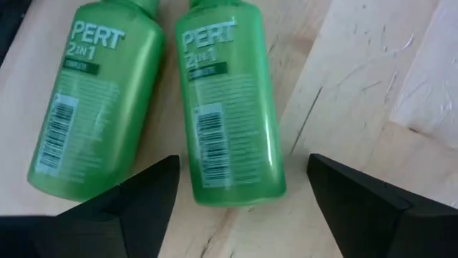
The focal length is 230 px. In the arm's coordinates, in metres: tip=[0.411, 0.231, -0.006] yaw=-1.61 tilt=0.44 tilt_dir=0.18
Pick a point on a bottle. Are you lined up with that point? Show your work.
Bottle: at (97, 107)
Where the gripper would land: (250, 167)
Error right in the image ≈ -0.055 m
Error up in the image ≈ 0.023 m
Image right, in the arm's axes = (cos(yaw), sin(yaw)) = (cos(-1.61), sin(-1.61)) = (-0.039, -0.999)
Image up, in the arm's axes = (-sin(yaw), cos(yaw)) = (0.999, -0.039)
Move = error right × image right + error up × image up = -0.055 × (-0.039, -0.999) + 0.023 × (0.999, -0.039) = (0.025, 0.054) m
Goal = tip + move = (0.411, 0.231) + (0.025, 0.054) = (0.436, 0.285) m
Length of the move = √(0.025² + 0.054²) = 0.060 m
Lined up (within 0.02 m)? 0.060 ≥ 0.02, so no
